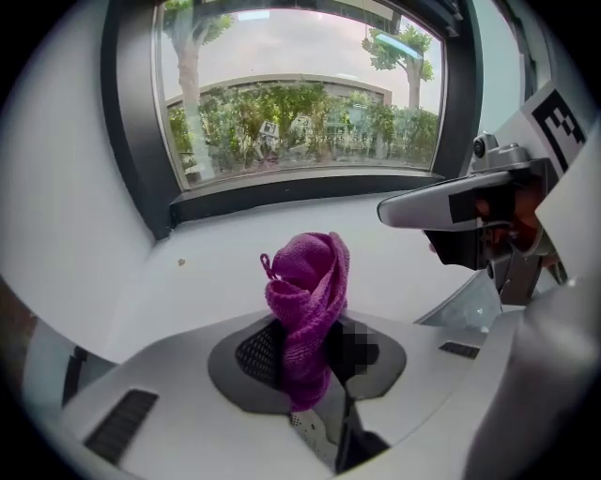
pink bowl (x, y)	No pink bowl in view
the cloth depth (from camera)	79 millimetres
